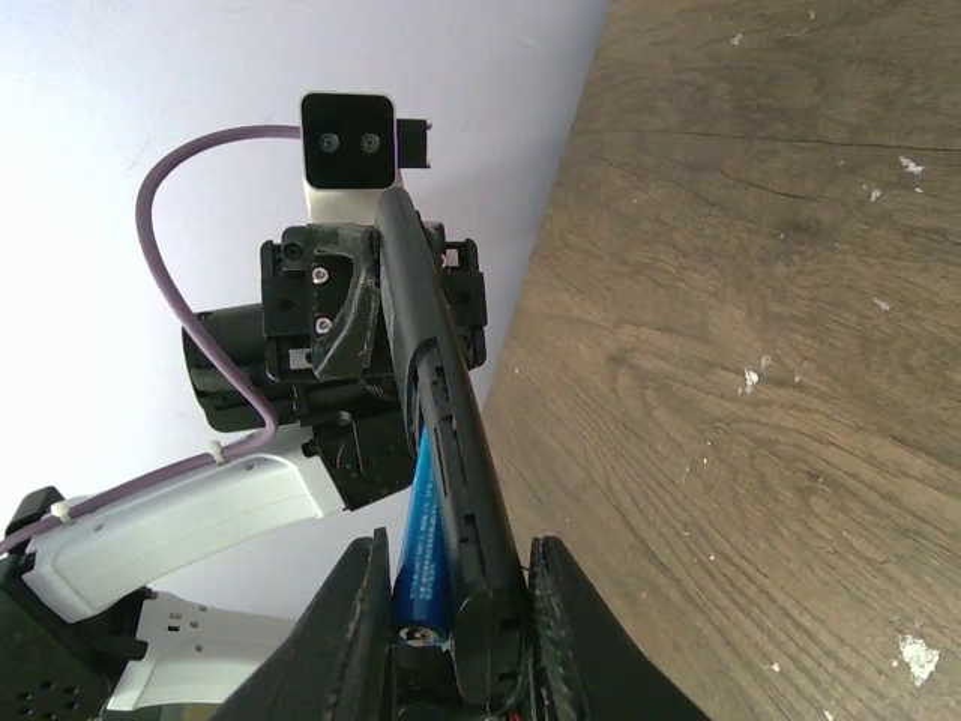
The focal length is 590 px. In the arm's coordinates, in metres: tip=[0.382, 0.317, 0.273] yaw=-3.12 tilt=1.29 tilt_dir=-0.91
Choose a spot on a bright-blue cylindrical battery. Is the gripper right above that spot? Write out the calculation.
Bright-blue cylindrical battery: pixel (422, 589)
Going straight down, the gripper lands at: (487, 571)
Offset right in the picture ≈ 0.004 m
Offset up in the picture ≈ -0.003 m
Picture right, in the arm's axes = (cos(yaw), sin(yaw)) = (cos(-3.12), sin(-3.12)) = (-1.000, -0.022)
Picture up, in the arm's axes = (-sin(yaw), cos(yaw)) = (0.022, -1.000)
Move = offset right × picture right + offset up × picture up = 0.004 × (-1.000, -0.022) + (-0.003) × (0.022, -1.000) = (-0.004, 0.003) m
New position = tip + move = (0.382, 0.317) + (-0.004, 0.003) = (0.378, 0.320) m
Distance to move = √((-0.004)² + 0.003²) = 0.005 m
Lined up (within 0.02 m)? 0.005 < 0.02, so yes
